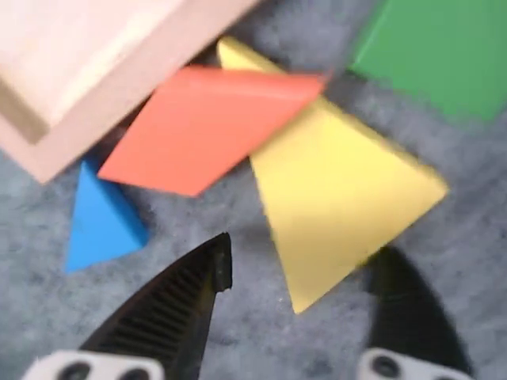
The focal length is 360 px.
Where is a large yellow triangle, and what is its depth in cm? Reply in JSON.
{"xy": [341, 199], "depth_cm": 10.4}
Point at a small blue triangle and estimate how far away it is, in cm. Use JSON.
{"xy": [99, 222], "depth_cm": 12.0}
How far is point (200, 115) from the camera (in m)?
0.092
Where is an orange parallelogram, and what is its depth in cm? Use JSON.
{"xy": [207, 127], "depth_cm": 9.3}
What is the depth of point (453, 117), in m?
0.091
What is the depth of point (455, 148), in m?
0.103
